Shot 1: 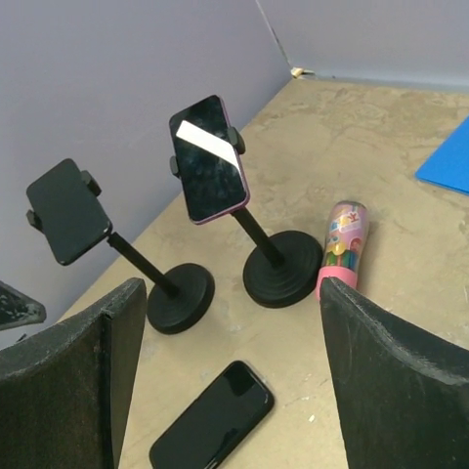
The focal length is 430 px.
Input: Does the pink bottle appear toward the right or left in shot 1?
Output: right
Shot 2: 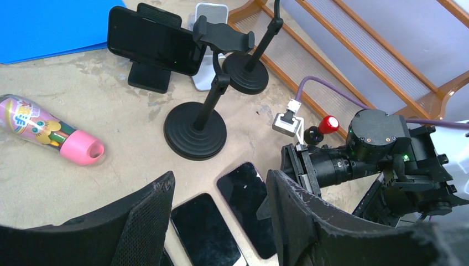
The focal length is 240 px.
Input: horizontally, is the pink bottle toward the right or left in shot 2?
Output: left
